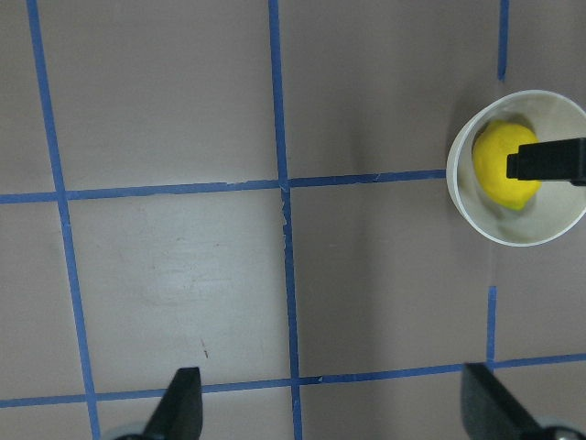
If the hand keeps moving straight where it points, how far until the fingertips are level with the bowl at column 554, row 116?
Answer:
27.9 centimetres.
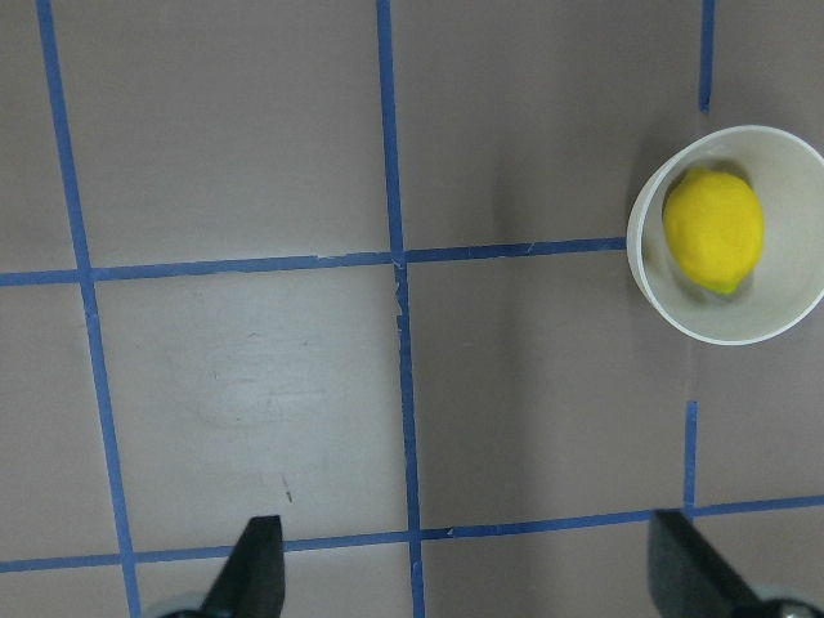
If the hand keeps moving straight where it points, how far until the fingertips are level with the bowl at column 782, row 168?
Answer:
28.2 centimetres.
